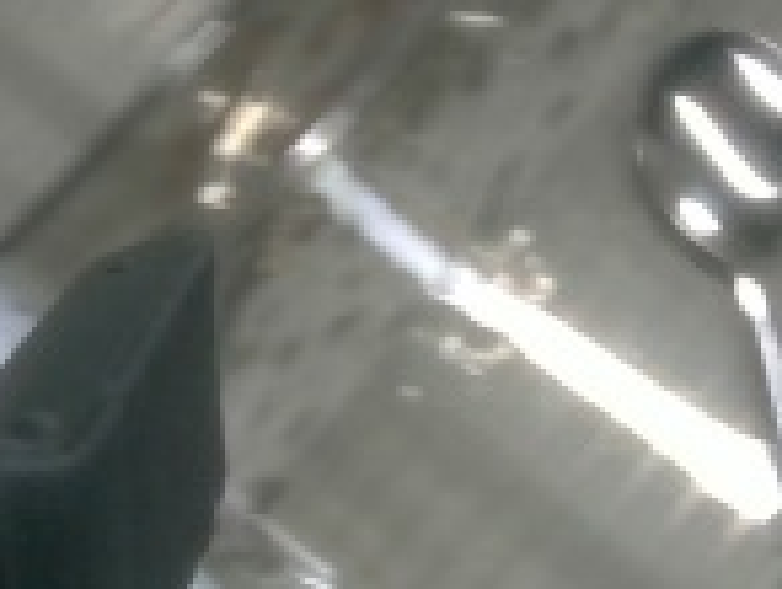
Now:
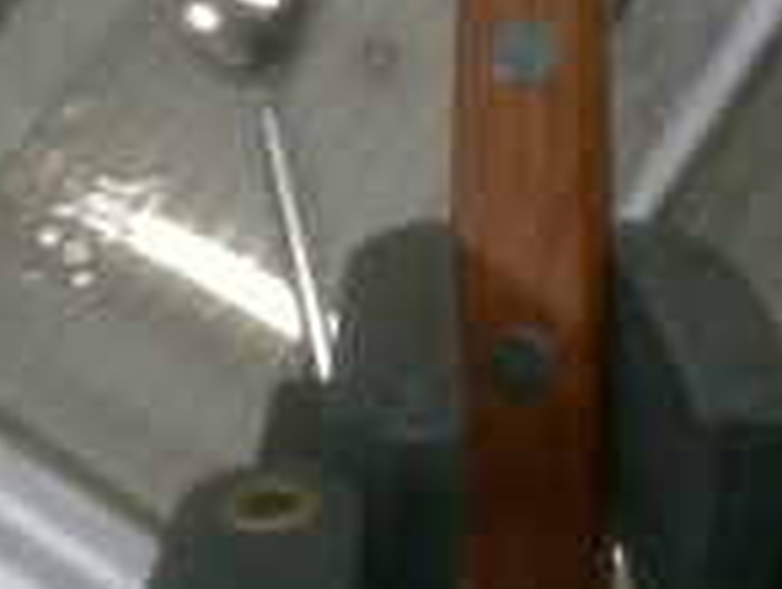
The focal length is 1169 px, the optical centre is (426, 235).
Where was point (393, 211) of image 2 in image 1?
out of view
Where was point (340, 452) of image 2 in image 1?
on the gripper
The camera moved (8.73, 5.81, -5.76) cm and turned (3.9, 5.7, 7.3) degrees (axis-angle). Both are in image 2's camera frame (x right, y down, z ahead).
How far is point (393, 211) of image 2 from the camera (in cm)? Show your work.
Match in image 1: out of view, so can't triangulate
Depth ≈ 28.3 cm
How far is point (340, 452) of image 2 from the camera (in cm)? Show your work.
Match in image 1: it moves with the camera, so can't triangulate
Depth ≈ 6.9 cm
